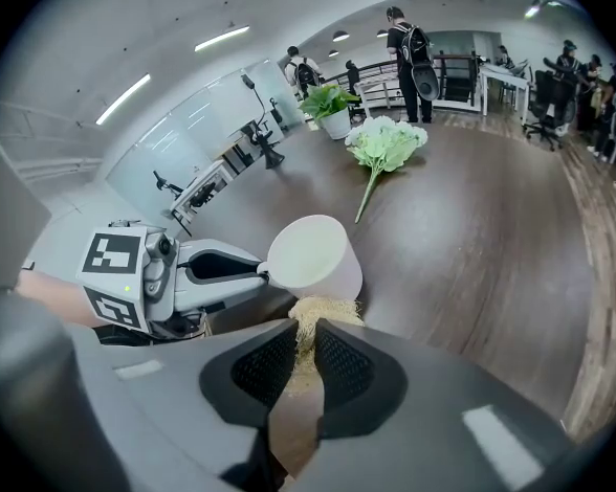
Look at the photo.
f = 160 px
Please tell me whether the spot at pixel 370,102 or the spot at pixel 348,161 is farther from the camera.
The spot at pixel 370,102

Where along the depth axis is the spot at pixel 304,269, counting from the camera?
Approximately 14.0cm

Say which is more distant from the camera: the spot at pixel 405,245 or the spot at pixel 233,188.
The spot at pixel 233,188

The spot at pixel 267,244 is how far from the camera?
Approximately 31.9cm

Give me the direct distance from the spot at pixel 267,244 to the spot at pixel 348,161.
Approximately 29.6cm

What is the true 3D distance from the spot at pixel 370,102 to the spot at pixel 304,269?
Approximately 408.8cm

